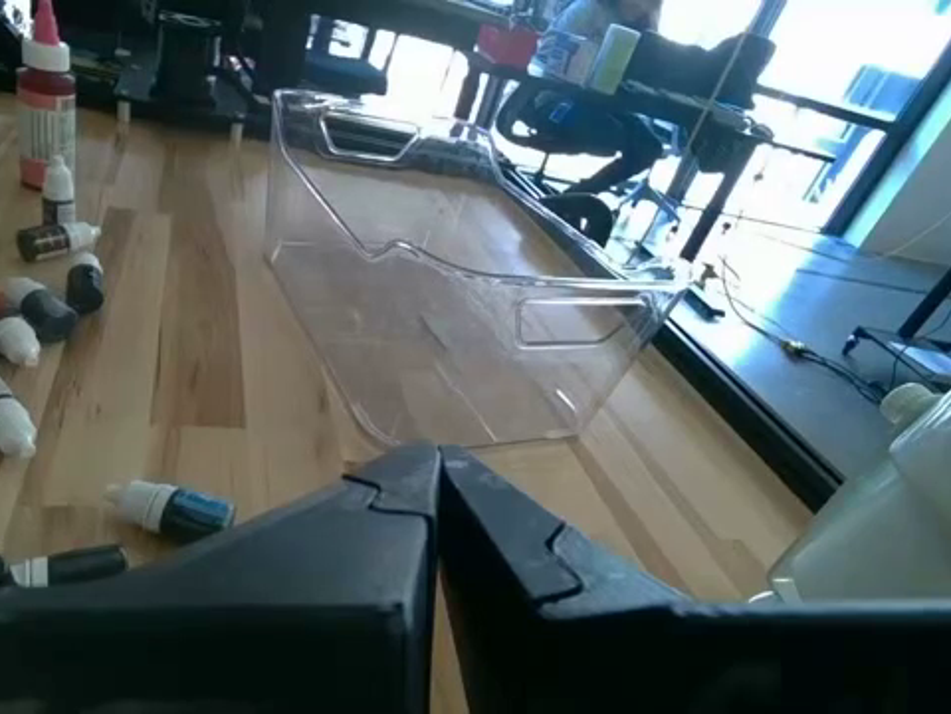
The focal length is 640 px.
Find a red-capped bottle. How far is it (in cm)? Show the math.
Pixel: (44, 78)
Edges: (18, 94), (74, 94)
Size in pixels = 74 - 18 = 56 px
True size ~ 3.5 cm
Distance = focal length * true size / size in pixels = 640 * 3.5 / 56 = 40.0 cm
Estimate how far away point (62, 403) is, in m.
0.284
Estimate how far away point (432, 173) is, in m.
0.732
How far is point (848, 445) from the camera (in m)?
2.148
